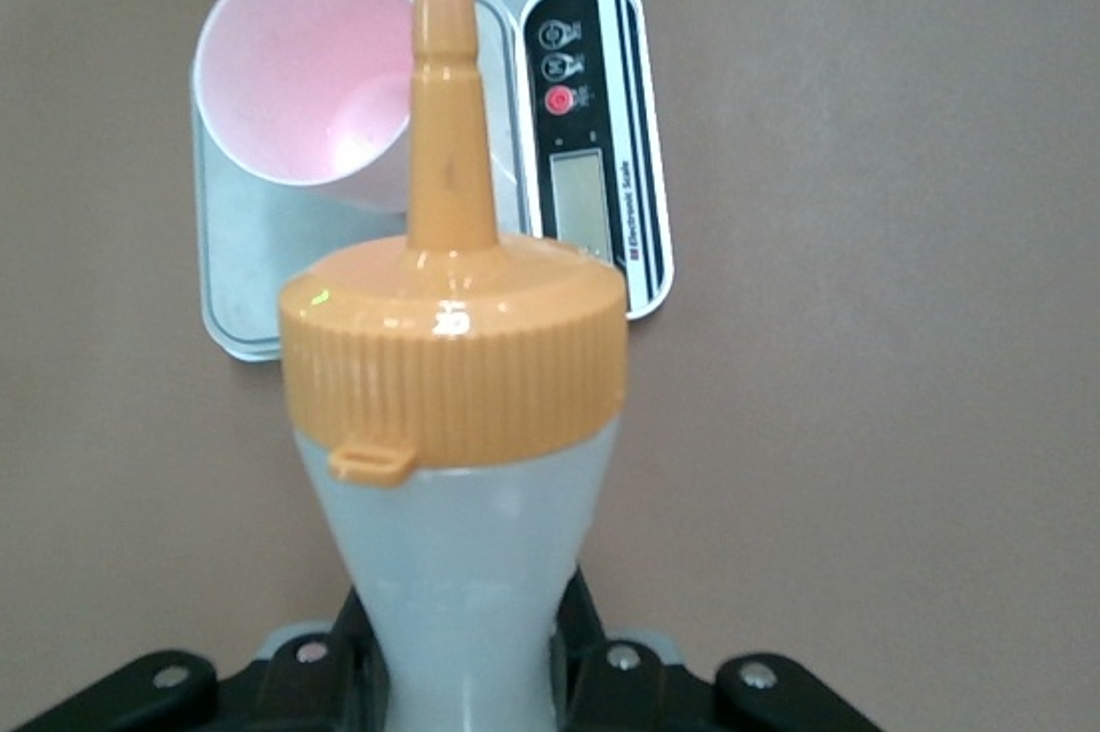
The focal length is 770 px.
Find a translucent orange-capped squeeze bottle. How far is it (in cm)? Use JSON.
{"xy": [454, 351], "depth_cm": 8.8}
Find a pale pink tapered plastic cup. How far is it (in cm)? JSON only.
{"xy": [303, 52], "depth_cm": 26.8}
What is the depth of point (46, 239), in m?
0.39
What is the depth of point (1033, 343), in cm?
30.0
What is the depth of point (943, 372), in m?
0.30
